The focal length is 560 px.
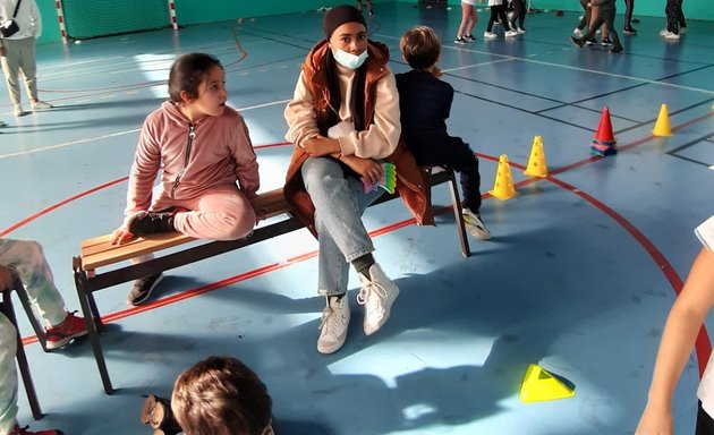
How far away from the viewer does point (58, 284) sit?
2.89 metres

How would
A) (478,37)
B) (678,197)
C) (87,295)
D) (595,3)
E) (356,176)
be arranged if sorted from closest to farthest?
(87,295)
(356,176)
(678,197)
(595,3)
(478,37)

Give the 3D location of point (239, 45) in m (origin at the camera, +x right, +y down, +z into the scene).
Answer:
(-2.17, -3.18, 10.38)

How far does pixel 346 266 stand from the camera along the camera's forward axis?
7.68 feet

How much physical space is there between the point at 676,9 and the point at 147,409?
28.7 ft

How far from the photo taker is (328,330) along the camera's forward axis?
232 cm

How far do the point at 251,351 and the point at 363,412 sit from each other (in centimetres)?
60

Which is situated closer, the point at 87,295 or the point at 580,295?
the point at 87,295

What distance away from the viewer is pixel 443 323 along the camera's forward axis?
2.40 metres

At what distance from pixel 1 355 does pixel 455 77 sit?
583 cm

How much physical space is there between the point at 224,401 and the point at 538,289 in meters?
1.73

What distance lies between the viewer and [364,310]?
2551mm

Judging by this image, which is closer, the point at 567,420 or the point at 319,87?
the point at 567,420

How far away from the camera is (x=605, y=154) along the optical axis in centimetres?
402

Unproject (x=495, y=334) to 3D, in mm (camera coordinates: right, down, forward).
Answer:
(570, 482, 2303)

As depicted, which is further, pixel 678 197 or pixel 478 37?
pixel 478 37

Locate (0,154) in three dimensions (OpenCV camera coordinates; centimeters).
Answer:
(-316, -56, 497)

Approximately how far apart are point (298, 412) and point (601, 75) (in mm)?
5689

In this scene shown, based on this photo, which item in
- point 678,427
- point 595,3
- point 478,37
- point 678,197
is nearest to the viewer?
point 678,427

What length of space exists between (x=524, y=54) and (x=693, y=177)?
182 inches

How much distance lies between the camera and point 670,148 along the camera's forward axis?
4.06m

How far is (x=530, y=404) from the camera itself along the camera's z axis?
6.30ft

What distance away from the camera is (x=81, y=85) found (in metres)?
7.94
